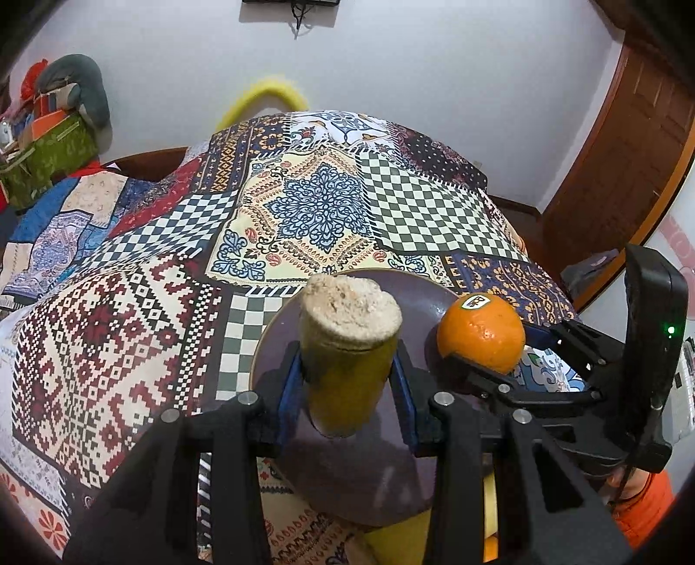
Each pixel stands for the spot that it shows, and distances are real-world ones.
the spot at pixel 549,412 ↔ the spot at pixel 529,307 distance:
18.2 centimeters
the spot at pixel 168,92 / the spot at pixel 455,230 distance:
134.7 centimeters
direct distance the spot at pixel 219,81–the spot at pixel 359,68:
64.0 centimeters
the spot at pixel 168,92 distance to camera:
79.1 centimeters
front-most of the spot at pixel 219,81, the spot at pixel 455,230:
the spot at pixel 455,230
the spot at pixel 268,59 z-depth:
82.8 centimeters
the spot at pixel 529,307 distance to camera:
24.9 centimeters
